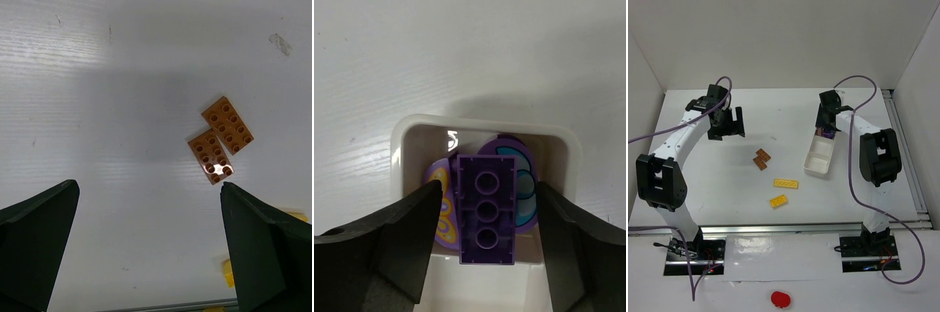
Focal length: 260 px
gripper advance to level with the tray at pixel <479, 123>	0.013 meters
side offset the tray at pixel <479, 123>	Left: 0.004 meters
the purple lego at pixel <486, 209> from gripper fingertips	0.015 meters
